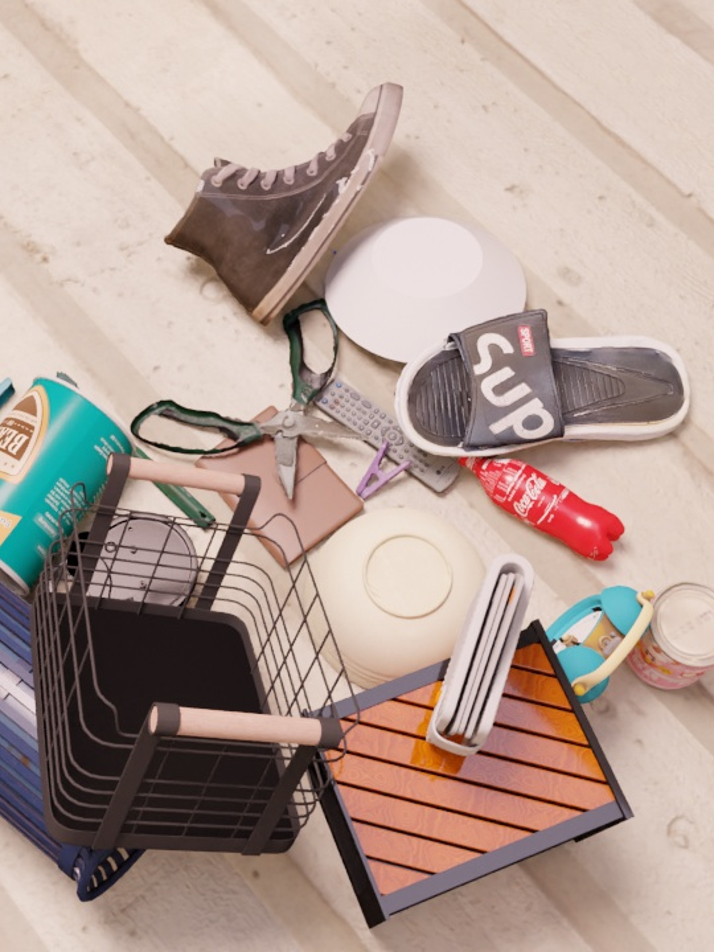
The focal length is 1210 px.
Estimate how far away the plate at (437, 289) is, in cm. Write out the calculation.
Opposite edges: (338, 327), (509, 250)
Physical size across the view ~ 16.1 cm
Size in the image = sqrt((509 - 338)**2 + (327 - 250)**2) = 188 px
Distance from the camera = focal length * physical size / size in the image = 1210 * 16.1 / 188 = 103.6 cm
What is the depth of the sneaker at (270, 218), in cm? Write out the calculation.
Opposite edges: (395, 83), (234, 298)
Physical size across the view ~ 22.9 cm
Size in the image = sqrt((395 - 234)**2 + (298 - 83)**2) = 269 px
Distance from the camera = focal length * physical size / size in the image = 1210 * 22.9 / 269 = 103.0 cm
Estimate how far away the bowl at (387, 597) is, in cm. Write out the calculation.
Opposite edges: (326, 619), (485, 563)
Physical size across the view ~ 12.9 cm
Size in the image = sqrt((485 - 326)**2 + (619 - 563)**2) = 169 px
Distance from the camera = focal length * physical size / size in the image = 1210 * 12.9 / 169 = 92.4 cm
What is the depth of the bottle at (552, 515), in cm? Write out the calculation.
Opposite edges: (460, 459), (613, 549)
Physical size across the view ~ 14.3 cm
Size in the image = sqrt((613 - 460)**2 + (549 - 459)**2) = 178 px
Distance from the camera = focal length * physical size / size in the image = 1210 * 14.3 / 178 = 97.2 cm
